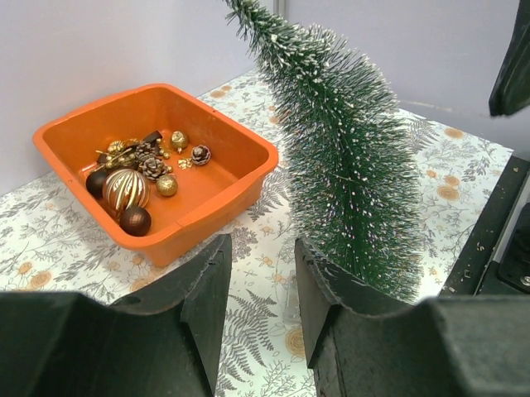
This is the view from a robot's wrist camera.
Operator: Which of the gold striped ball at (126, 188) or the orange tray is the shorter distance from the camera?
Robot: the gold striped ball
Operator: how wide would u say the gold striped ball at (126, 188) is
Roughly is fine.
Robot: approx. 3 inches
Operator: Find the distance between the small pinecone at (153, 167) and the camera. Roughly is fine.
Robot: approx. 23 inches
